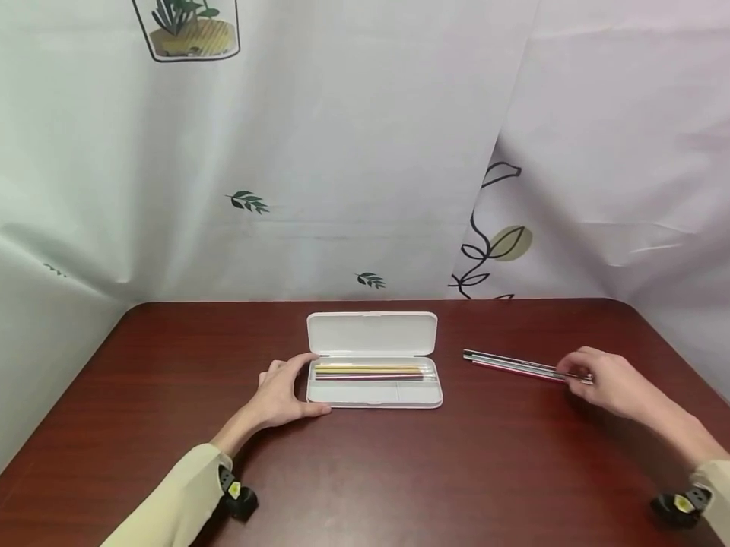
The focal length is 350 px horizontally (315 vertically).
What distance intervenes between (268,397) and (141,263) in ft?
1.216

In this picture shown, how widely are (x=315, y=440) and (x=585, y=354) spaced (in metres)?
0.397

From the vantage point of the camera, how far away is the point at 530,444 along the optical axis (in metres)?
0.487

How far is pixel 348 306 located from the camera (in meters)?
0.757

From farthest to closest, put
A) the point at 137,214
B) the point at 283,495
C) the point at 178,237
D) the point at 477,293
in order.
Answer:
the point at 477,293 > the point at 178,237 > the point at 137,214 > the point at 283,495

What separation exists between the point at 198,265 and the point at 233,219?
141 mm

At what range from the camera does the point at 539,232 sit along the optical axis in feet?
2.046

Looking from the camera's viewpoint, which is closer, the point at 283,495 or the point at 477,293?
the point at 283,495

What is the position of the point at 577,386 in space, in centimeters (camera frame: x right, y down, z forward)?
(28.6, 17.0, 50.5)

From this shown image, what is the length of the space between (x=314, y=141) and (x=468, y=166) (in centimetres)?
22.2

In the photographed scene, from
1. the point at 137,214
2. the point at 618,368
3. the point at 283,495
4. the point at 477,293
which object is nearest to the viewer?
the point at 283,495

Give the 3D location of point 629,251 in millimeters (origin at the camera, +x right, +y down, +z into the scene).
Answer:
(404, -37, 583)

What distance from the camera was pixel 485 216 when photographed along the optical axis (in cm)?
59.8

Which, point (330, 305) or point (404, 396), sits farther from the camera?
point (330, 305)

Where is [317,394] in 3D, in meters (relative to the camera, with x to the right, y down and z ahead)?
(-0.074, 0.208, 0.535)

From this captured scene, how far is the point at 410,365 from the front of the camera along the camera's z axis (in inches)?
22.55

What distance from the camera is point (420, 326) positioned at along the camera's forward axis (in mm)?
564

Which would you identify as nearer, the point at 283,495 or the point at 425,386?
the point at 283,495

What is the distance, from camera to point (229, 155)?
482mm

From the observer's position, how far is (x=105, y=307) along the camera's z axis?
601mm

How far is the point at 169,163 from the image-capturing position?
47.6 centimetres

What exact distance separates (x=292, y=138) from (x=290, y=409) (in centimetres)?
41.0

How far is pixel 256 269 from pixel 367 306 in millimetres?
250
